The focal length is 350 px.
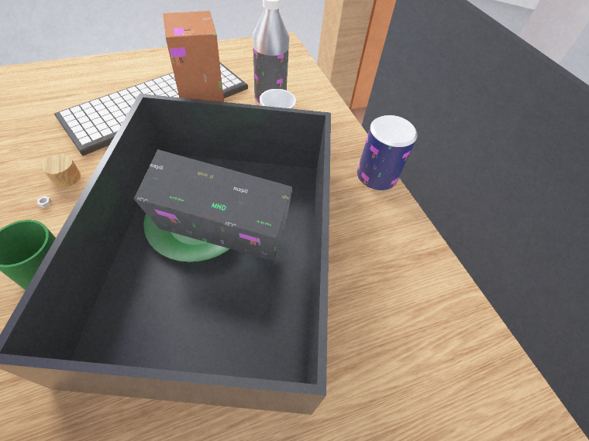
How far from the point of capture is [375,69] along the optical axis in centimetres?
180.8

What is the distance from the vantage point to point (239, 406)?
1.301ft

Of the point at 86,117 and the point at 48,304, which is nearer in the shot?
the point at 48,304

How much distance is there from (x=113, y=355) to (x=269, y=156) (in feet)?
1.247

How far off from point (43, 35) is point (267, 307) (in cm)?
269.4

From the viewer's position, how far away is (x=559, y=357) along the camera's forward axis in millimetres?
778

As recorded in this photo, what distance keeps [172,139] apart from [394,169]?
14.96 inches

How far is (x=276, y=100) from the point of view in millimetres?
654

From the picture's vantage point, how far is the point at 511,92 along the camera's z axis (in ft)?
2.368

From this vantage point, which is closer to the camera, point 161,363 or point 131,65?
point 161,363

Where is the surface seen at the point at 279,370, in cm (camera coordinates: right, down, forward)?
(-1.8, 18.3, 42.7)

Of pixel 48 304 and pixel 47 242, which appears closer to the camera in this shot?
pixel 48 304

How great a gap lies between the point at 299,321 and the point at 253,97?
0.499 m

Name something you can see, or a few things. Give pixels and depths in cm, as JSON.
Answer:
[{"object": "cylinder", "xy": [61, 170], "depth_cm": 55.0}, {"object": "box", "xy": [194, 55], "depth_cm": 50.6}, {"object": "can", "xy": [386, 152], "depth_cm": 54.0}]

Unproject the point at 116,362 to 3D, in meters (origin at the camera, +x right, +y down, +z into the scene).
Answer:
(-0.213, 0.171, 0.420)

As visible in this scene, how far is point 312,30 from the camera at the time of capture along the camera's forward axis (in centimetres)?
249.6

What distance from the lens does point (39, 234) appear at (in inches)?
18.35

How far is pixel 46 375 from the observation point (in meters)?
0.332
